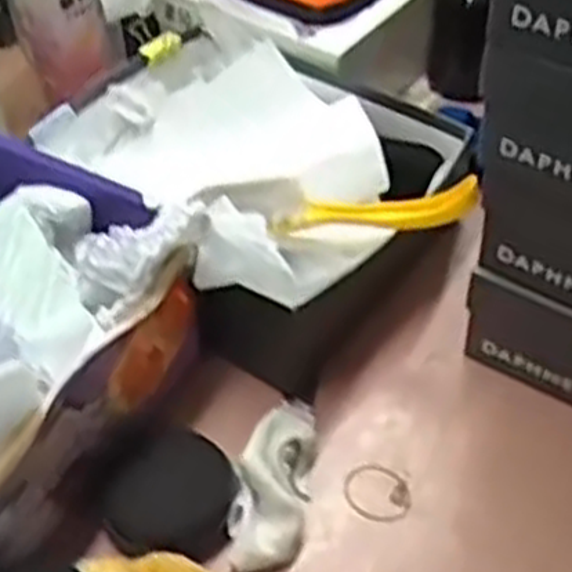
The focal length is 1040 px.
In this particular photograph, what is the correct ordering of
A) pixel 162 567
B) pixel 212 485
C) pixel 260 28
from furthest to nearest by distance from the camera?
pixel 260 28 > pixel 212 485 > pixel 162 567

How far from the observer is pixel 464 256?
2.507 ft

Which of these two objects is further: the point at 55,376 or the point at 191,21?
the point at 191,21

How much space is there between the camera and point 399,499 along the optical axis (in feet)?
2.37

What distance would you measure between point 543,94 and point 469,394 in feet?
0.89

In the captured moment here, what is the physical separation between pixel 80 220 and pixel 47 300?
0.08 meters

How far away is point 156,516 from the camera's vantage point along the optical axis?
2.391ft

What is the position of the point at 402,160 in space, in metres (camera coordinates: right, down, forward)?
(0.098, -0.105, 0.876)

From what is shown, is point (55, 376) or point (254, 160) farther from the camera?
point (254, 160)

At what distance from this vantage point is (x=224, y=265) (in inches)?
27.58

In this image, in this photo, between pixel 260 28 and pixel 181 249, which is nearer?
pixel 181 249

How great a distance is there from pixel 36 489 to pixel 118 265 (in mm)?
153

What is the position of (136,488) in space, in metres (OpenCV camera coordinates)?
(-0.106, 0.142, 0.730)

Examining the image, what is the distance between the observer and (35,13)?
878mm

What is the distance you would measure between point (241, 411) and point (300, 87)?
0.30 m

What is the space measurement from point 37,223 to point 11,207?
22 mm

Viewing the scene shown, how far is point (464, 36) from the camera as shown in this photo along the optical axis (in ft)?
3.16

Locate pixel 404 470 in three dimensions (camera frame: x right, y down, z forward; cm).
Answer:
(8.2, 12.9, 73.7)

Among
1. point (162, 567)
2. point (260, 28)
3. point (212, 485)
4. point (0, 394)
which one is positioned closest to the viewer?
point (0, 394)

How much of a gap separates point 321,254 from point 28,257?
0.23 metres

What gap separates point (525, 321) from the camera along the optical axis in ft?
2.44

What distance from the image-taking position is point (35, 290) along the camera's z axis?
672mm

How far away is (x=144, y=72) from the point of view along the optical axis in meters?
0.92
